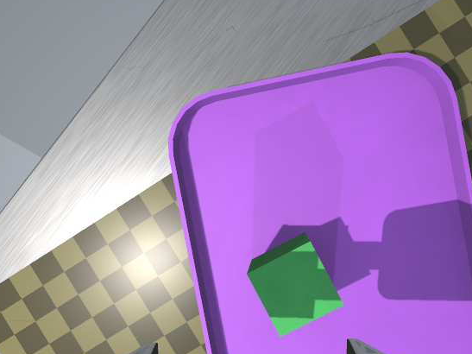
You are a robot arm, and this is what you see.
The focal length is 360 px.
Input: What's the fingertip-to-target distance if the target is the block?
Output: 2.0 inches
Input: Is the gripper going to be short of the tray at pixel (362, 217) even after moving 1.6 inches in the direction it points? (Y/N)
Output: Y
Input: tcp to pixel (195, 25) along the approach axis, how far
Output: 4.5 inches
Input: tell me up or down in the wrist image to point at the tray
Output: up
Input: In gripper terms, how much left/right and up/down until the tool tip points at pixel (28, 253)?
Output: left by 6.0 inches, up by 0.3 inches
